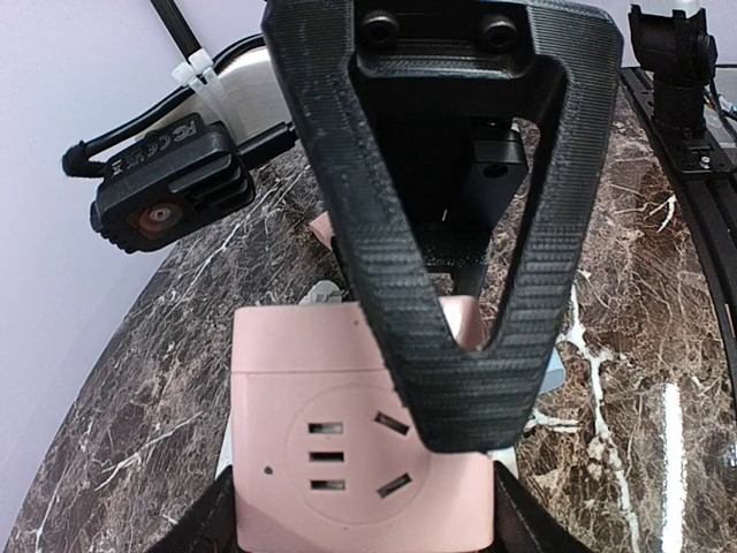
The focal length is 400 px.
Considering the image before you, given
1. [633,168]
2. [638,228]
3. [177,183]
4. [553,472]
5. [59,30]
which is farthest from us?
[59,30]

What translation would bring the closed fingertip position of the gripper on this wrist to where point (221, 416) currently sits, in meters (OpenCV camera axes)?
(-0.126, 0.071, 0.234)

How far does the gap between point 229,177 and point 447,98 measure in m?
0.077

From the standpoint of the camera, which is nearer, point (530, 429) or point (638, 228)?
point (530, 429)

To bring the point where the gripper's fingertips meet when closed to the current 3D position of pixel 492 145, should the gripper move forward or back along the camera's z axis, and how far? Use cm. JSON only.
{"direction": "forward", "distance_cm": 1.9}

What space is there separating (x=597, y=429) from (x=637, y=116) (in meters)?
0.398

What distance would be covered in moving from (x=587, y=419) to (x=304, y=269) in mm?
314

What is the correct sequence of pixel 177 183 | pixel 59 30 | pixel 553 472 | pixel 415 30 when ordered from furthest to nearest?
pixel 59 30 > pixel 553 472 > pixel 177 183 > pixel 415 30

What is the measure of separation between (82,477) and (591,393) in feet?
1.659

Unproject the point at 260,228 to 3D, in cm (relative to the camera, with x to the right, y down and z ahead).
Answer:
(-13.6, -6.8, 53.3)

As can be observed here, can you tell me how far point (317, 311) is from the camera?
0.084m

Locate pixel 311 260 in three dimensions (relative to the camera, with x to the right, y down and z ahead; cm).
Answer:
(-5.2, -1.9, 43.2)

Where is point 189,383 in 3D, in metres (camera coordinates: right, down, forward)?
(-0.176, 0.109, 0.374)

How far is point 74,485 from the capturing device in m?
0.332

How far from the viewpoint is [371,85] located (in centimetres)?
6.3

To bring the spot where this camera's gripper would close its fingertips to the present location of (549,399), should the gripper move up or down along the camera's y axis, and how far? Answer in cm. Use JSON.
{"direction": "down", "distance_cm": 2.4}

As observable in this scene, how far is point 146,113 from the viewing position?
0.108 m

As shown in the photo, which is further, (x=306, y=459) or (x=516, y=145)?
(x=516, y=145)

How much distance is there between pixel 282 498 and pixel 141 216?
96mm

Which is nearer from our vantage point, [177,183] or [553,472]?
[177,183]

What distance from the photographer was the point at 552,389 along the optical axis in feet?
0.751

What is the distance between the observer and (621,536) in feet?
0.491

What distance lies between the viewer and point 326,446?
77mm

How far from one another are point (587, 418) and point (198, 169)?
244 millimetres

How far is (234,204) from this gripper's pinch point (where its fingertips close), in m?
0.099

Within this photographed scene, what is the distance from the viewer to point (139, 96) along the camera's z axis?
0.587m

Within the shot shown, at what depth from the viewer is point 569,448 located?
0.199 metres
